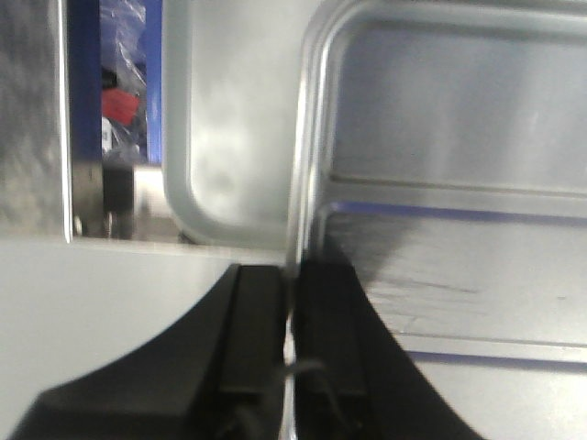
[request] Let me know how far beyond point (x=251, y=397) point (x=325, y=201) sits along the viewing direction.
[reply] 0.057 m.
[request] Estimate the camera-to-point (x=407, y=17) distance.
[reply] 0.117 m.
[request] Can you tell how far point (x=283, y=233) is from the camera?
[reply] 0.161 m.
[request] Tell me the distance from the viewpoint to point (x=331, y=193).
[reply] 0.130 m.
